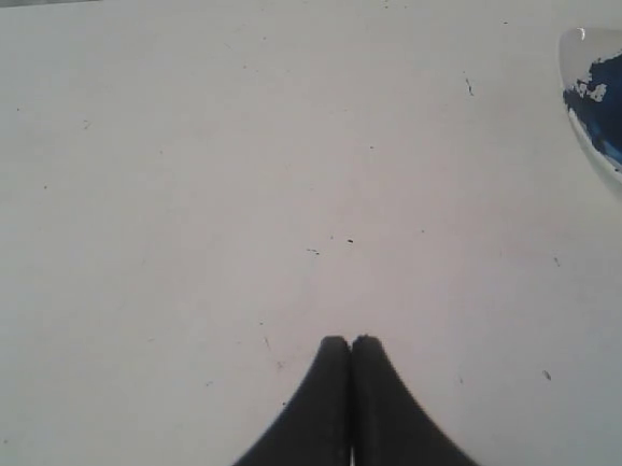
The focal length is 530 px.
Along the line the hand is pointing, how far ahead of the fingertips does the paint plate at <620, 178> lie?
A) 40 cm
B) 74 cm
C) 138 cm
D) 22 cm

D)

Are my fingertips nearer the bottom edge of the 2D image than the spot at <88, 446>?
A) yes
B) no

B)

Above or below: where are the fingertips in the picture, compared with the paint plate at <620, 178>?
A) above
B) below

B)

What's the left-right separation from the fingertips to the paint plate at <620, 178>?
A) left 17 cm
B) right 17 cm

B)

